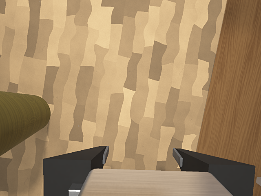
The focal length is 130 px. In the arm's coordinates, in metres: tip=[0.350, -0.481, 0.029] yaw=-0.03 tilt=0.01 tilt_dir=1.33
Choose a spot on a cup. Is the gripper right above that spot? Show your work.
Cup: at (20, 118)
Going straight down, the gripper lands at: (136, 128)
Gap right in the picture ≈ -0.131 m
Gap up in the picture ≈ 0.025 m
Picture right, in the arm's axes = (cos(yaw), sin(yaw)) = (cos(-0.03), sin(-0.03)) = (1.000, -0.030)
Picture up, in the arm's axes = (-sin(yaw), cos(yaw)) = (0.030, 1.000)
Move = gap right × picture right + gap up × picture up = -0.131 × (1.000, -0.030) + 0.025 × (0.030, 1.000) = (-0.130, 0.029) m
Target = tip + move = (0.350, -0.481) + (-0.130, 0.029) = (0.220, -0.452) m
Length of the move = √((-0.130)² + 0.029²) = 0.133 m
Lined up (within 0.02 m)? 0.133 ≥ 0.02, so no
